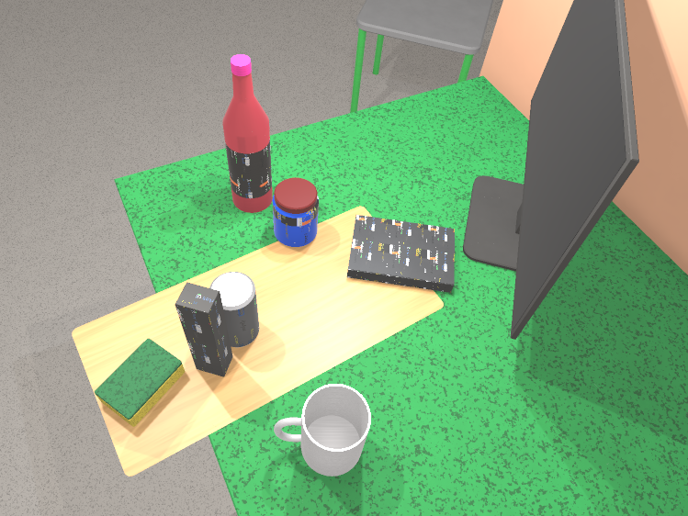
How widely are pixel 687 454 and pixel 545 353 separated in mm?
239

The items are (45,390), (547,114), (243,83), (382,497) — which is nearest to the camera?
(382,497)

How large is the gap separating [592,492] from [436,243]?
17.78 inches

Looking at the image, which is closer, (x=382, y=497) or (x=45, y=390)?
(x=382, y=497)

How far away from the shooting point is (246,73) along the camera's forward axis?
32.10 inches

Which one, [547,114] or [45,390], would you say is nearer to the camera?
[547,114]

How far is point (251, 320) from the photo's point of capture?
0.818 m

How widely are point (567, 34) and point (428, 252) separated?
1.495 feet

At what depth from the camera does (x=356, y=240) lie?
0.978 metres

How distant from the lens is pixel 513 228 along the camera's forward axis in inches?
41.05

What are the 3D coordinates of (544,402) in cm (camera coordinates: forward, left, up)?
(85.0, -30.8, -22.3)

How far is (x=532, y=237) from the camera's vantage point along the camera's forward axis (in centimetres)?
84.9

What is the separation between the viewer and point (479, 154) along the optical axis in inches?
46.12

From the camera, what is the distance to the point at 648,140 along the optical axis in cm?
99.9

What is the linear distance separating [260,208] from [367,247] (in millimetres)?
220

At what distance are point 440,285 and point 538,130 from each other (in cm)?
34.5

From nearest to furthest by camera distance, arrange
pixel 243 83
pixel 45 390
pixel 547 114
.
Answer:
pixel 243 83 < pixel 547 114 < pixel 45 390

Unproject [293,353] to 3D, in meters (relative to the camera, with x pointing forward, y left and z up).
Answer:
(0.866, 0.080, -0.152)

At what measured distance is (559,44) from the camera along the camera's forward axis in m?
1.017

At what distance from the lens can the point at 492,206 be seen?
1.072 metres

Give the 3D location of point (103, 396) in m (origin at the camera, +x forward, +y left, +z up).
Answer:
(0.766, 0.338, -0.194)

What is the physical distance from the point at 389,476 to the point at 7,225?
5.427 feet
